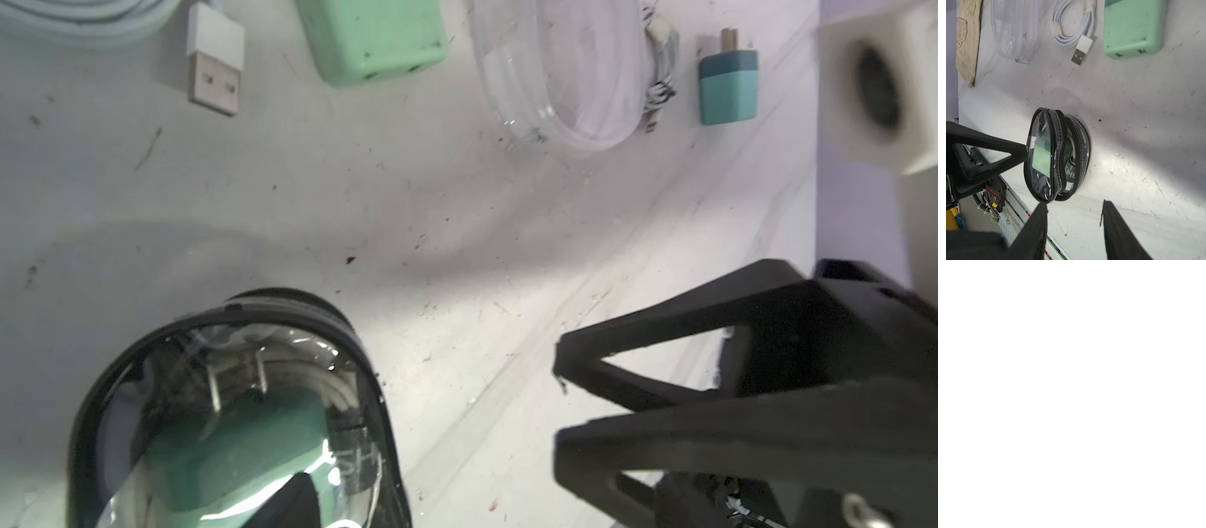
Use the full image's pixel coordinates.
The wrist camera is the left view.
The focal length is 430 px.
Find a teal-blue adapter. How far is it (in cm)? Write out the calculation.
Position in the image: (728, 85)
Edges: (726, 29), (730, 122)
Span in the image = sqrt((730 - 726)^2 + (122 - 29)^2) = 93 px
True span: about 6.5 cm
Distance from the camera = focal length * true span / span in the image = 430 * 6.5 / 93 = 30.1 cm
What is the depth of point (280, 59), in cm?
14.1
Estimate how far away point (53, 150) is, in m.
0.109
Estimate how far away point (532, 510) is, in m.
0.229
